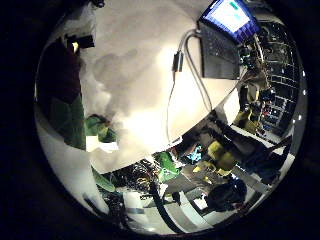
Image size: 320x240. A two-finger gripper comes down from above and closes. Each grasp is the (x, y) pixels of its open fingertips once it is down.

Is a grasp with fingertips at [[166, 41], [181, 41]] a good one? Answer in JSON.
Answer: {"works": false, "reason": "misses"}

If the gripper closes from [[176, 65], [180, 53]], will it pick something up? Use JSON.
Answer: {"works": false, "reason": "too_narrow"}

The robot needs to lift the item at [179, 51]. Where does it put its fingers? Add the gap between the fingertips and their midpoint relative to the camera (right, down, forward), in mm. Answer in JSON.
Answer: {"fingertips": [[172, 56], [184, 59]], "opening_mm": 45, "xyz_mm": [27, -132, 216]}

